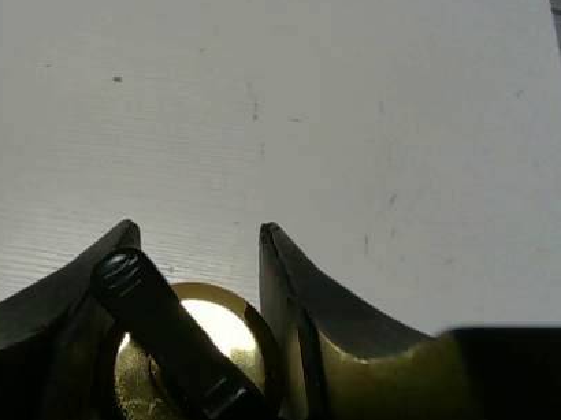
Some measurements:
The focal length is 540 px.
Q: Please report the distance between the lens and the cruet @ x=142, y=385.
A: Roughly 3.9 in from the viewpoint.
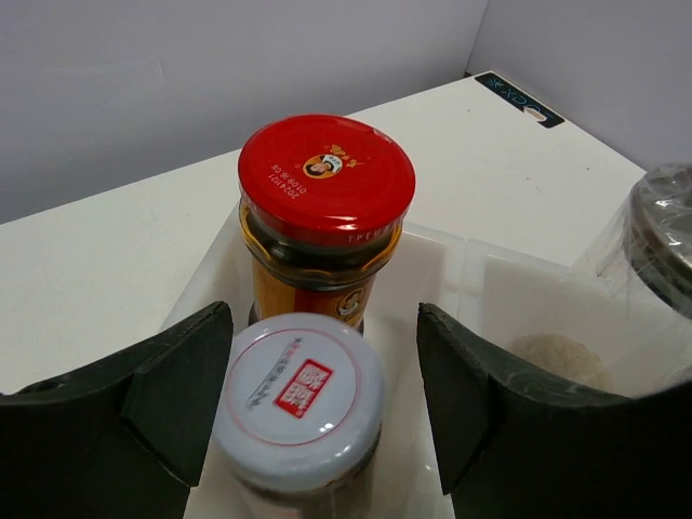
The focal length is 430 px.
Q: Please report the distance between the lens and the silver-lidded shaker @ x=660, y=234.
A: Roughly 5.0 in from the viewpoint.
